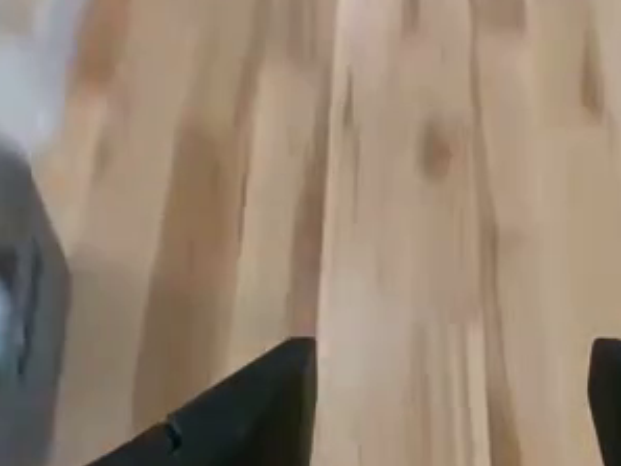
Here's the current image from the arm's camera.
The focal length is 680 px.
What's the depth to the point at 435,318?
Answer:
approximately 0.364 meters
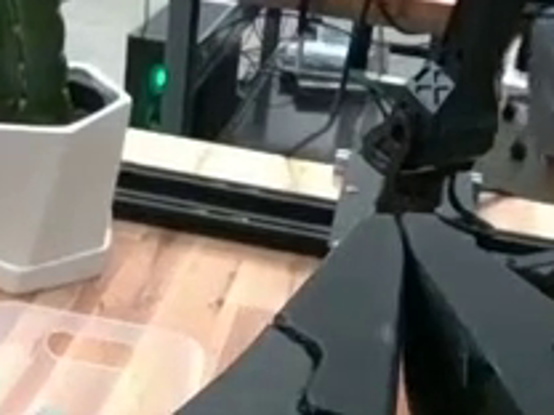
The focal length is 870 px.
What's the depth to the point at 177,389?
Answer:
approximately 0.608 meters
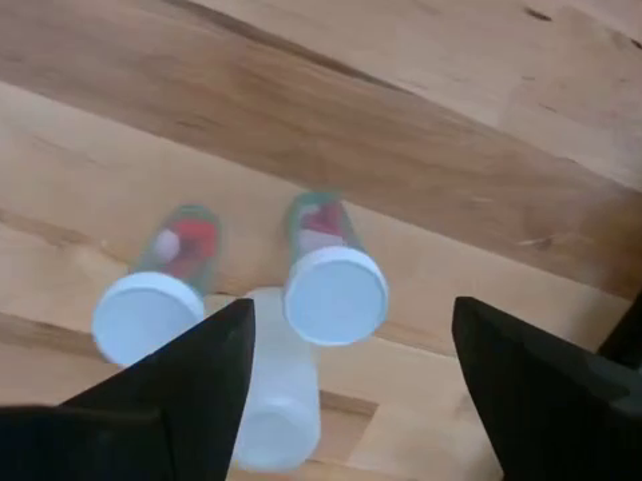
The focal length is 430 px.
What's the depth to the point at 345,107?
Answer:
approximately 0.138 meters
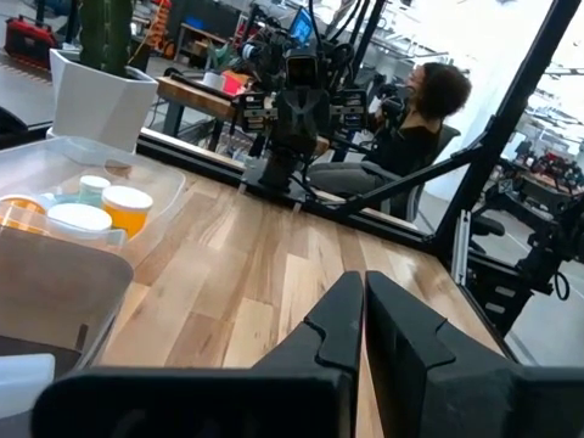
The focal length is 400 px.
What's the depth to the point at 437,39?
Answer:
approximately 4.755 meters
